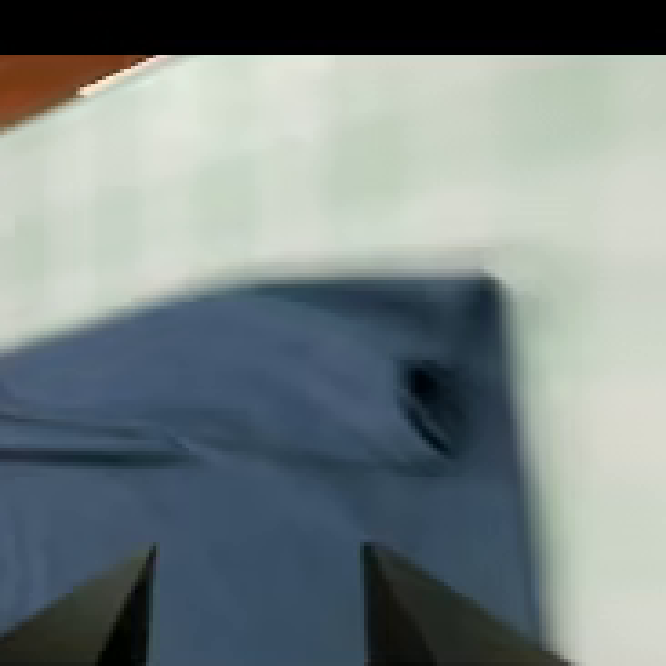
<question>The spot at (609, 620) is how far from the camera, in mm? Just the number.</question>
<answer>293</answer>
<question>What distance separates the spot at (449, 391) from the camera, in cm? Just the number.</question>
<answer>33.3</answer>
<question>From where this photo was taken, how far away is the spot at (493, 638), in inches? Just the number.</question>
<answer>5.5</answer>
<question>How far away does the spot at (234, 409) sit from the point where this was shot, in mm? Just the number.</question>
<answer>389</answer>
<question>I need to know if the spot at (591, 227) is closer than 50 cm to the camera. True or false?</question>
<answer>True</answer>
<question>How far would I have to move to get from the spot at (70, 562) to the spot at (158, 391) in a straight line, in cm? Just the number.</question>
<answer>11.2</answer>
